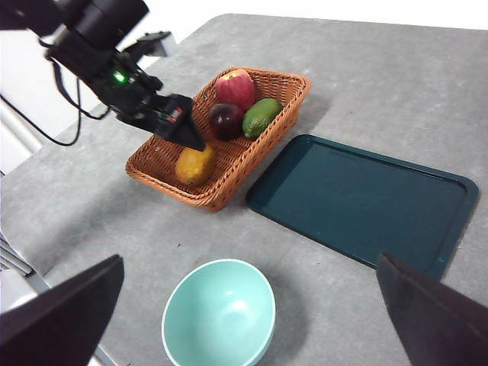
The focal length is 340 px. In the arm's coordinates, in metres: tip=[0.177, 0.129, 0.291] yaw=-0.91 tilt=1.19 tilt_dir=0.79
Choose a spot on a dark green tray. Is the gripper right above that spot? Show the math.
Dark green tray: at (359, 202)
Spot straight below the gripper: below the image
Error right in the image ≈ 0.069 m
Error up in the image ≈ 0.236 m
Image right, in the arm's axes = (cos(yaw), sin(yaw)) = (cos(-0.91), sin(-0.91)) = (0.614, -0.790)
Image up, in the arm's axes = (-sin(yaw), cos(yaw)) = (0.790, 0.614)
Move = error right × image right + error up × image up = 0.069 × (0.614, -0.790) + 0.236 × (0.790, 0.614) = (0.229, 0.090) m
Goal = tip + move = (0.177, 0.129) + (0.229, 0.090) = (0.406, 0.219) m
Distance to move = √(0.229² + 0.090²) = 0.246 m
Lined up (within 0.02 m)? 0.246 ≥ 0.02, so no
